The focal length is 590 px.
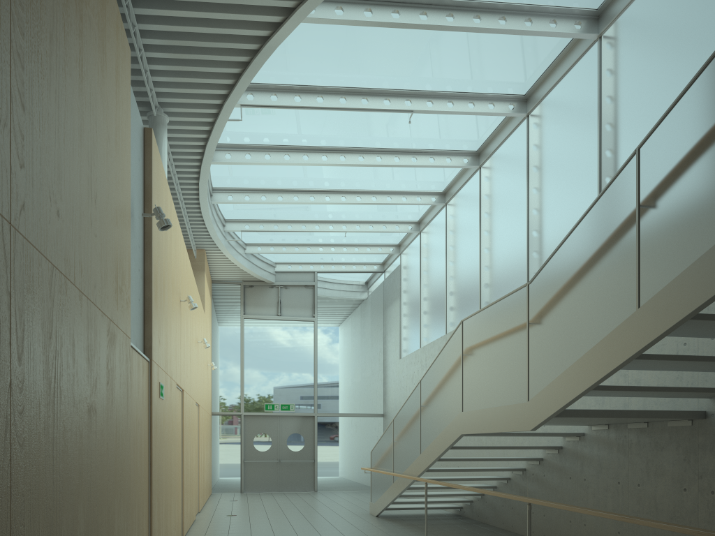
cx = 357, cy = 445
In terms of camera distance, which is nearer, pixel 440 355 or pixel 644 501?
pixel 644 501

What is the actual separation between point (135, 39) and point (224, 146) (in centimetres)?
377

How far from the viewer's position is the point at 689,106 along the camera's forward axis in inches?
126

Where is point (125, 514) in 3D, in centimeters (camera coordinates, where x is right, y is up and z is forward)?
(-158, -47, 405)

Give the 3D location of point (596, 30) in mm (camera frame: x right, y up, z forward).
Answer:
(2683, 4659, 6655)

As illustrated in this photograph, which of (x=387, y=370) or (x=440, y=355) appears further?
(x=387, y=370)

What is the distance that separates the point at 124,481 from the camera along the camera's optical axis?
4022mm

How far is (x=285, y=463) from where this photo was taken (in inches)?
638

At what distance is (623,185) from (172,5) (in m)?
4.42

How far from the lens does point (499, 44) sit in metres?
7.05

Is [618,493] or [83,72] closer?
[83,72]

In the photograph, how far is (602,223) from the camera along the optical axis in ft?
13.0

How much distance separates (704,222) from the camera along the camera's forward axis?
3.10 m

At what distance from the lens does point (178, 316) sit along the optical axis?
7442mm

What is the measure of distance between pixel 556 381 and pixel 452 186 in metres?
8.10

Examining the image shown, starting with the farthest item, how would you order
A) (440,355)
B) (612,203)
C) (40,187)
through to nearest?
1. (440,355)
2. (612,203)
3. (40,187)

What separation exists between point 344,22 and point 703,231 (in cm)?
484

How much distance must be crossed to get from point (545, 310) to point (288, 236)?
10.4 meters

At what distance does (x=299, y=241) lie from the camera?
14246 mm

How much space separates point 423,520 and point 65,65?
8315 millimetres

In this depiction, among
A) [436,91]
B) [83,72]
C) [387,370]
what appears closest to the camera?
[83,72]

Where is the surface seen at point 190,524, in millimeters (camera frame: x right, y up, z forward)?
(-2608, -1238, 9289)

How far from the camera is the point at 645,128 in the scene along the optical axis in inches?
233
